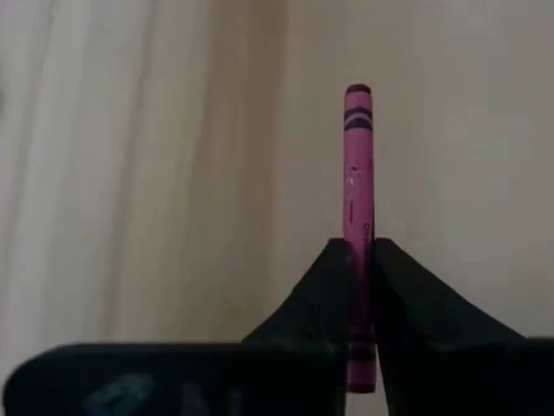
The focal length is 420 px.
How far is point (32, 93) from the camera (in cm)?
14.7
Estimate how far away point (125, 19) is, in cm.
15.0
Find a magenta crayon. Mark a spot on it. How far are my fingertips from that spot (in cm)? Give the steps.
Where the fingertips would meet: at (364, 262), depth ≈ 11.0 cm
Magenta crayon: at (358, 148), depth ≈ 10.9 cm
Forward = object depth − fingertip depth = 10.9 − 11.0 = -0.1 cm
Right of the fingertips ≈ -0.2 cm
Down from the fingertips ≈ -3.0 cm
Distance = √(forward² + right² + down²) = √((-0.1)² + (-0.2)² + (-3.0)²) = 3.0 cm
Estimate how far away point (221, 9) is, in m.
0.15
